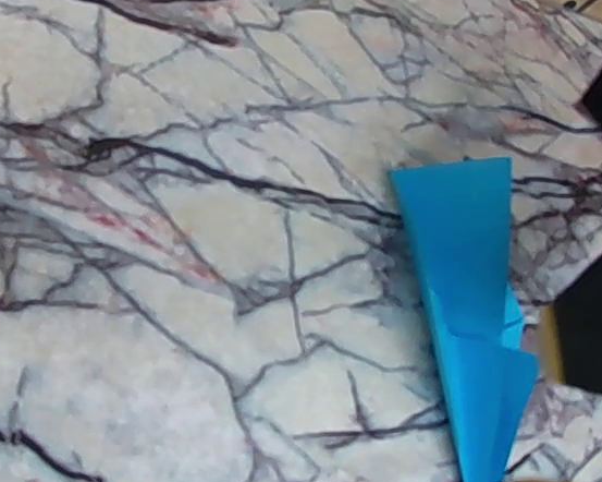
Pixel 187,137 closer than 0.2 meters to the lens? No
The paper plane @ 474,309 closer than 0.5 meters to the lens? Yes
Pixel 552,453 closer than 0.55 meters to the lens? Yes
